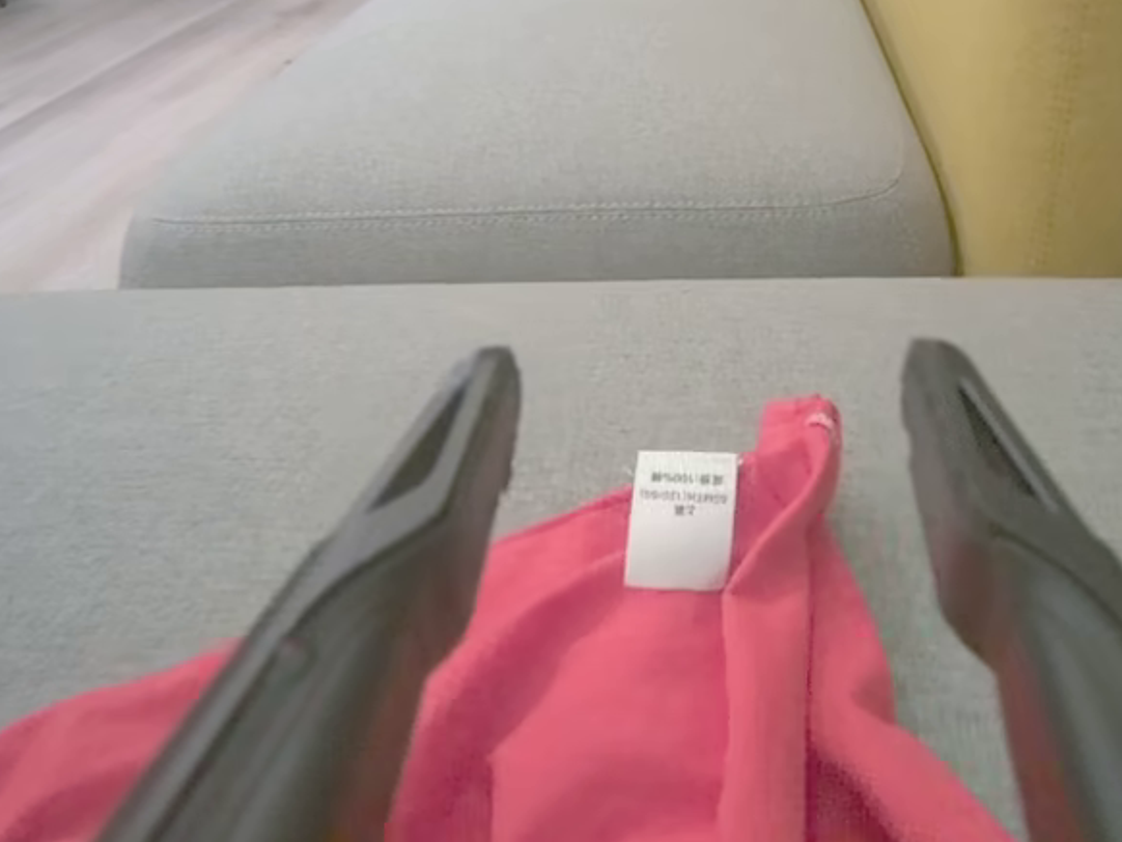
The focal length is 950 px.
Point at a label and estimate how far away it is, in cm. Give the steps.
Pixel: (680, 522)
Endpoints: (676, 590), (688, 451)
Size in the image = sqrt((688 - 676)**2 + (590 - 451)**2) = 140 px
Actual size ~ 3.3 cm
Depth = focal length * actual size / size in the image = 950 * 3.3 / 140 = 22.4 cm
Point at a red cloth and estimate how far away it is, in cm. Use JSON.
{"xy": [655, 725], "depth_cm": 20.0}
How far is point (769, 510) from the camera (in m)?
0.249
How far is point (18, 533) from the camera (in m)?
0.293
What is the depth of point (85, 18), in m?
2.562
